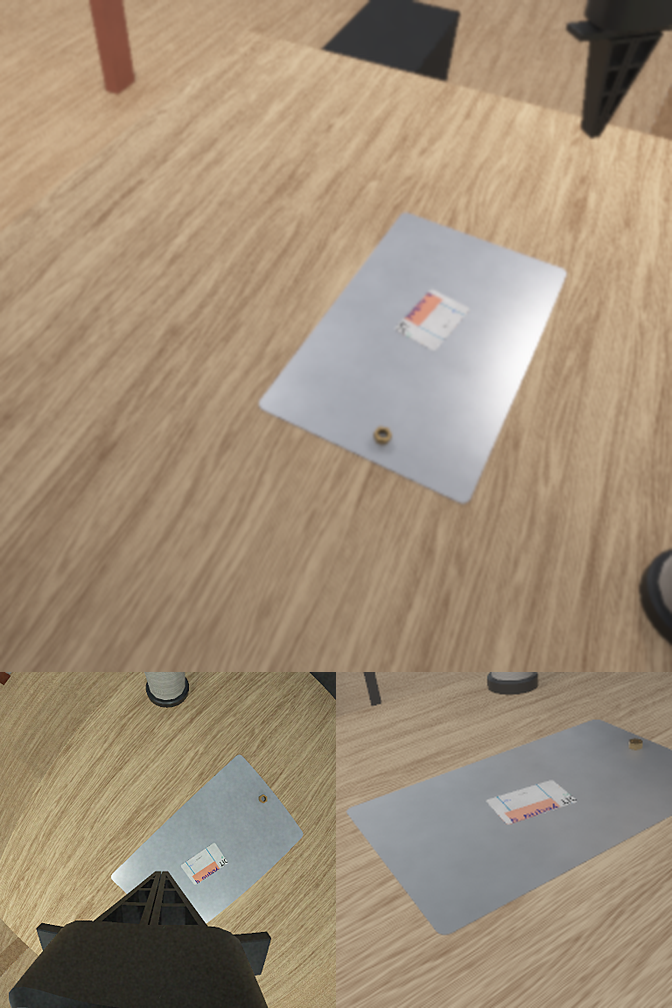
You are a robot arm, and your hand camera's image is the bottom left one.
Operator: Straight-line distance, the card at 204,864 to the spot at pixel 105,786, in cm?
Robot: Looks like 26.3 cm.
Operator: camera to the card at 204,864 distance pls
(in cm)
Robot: 44.5 cm from the camera.
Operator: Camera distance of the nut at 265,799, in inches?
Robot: Roughly 16.1 in.
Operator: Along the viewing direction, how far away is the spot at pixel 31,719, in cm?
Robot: 103.1 cm from the camera.
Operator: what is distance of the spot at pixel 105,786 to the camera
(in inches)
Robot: 17.0 in from the camera.
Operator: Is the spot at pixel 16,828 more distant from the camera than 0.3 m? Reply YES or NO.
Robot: YES
